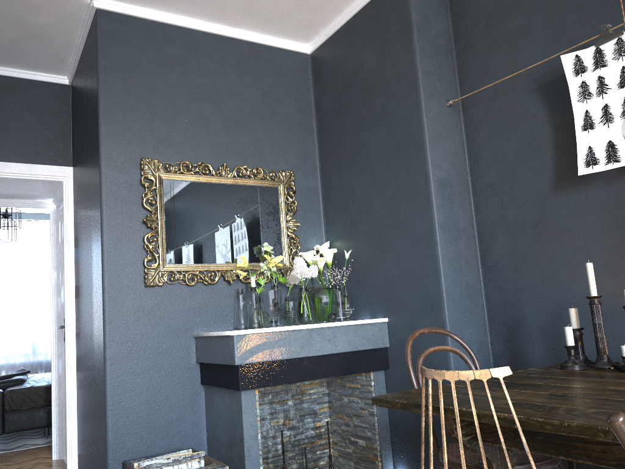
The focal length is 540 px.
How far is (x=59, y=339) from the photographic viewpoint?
4702mm

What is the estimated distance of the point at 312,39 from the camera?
3.93 m

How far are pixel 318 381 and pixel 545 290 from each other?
1.59 metres

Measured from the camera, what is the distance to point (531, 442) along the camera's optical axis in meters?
1.57

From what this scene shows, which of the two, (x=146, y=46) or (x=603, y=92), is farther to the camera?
(x=146, y=46)

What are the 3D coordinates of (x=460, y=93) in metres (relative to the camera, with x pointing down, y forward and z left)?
(-0.87, 3.15, -0.86)

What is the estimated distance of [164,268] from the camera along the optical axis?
3185mm

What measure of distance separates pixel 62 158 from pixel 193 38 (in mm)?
1422

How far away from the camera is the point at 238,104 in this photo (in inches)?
144

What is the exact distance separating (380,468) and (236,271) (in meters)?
1.44

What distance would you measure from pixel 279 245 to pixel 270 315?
0.53 meters

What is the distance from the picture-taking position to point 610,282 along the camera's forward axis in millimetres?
2388

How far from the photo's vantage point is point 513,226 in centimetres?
283

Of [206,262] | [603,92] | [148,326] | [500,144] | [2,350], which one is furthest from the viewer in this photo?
[2,350]

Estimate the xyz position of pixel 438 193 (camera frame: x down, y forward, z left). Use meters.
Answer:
(-0.27, 2.94, -0.68)

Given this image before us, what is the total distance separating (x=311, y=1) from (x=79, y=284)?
97.4 inches

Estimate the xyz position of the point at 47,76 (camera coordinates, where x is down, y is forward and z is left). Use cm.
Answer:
(-127, 412, 202)

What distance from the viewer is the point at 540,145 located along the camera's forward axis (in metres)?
2.69

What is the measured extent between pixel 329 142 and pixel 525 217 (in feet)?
5.03

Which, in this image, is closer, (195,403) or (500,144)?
(500,144)

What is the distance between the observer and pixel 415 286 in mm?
3028

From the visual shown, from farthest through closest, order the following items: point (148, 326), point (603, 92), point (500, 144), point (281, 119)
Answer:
point (281, 119), point (148, 326), point (500, 144), point (603, 92)
